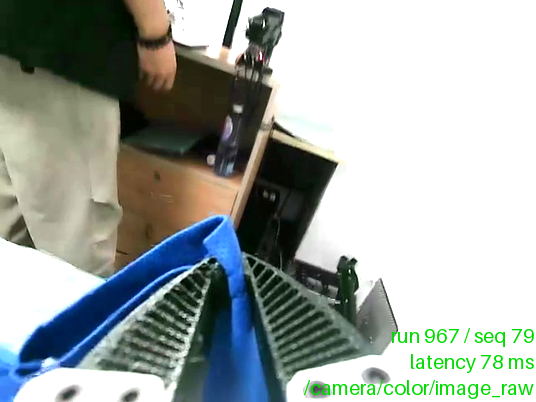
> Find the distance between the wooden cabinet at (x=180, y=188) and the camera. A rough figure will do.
92cm
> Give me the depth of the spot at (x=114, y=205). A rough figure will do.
76cm
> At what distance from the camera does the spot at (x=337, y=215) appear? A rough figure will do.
135cm
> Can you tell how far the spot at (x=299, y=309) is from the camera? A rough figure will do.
10cm
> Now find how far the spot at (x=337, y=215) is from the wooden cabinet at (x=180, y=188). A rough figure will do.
64cm
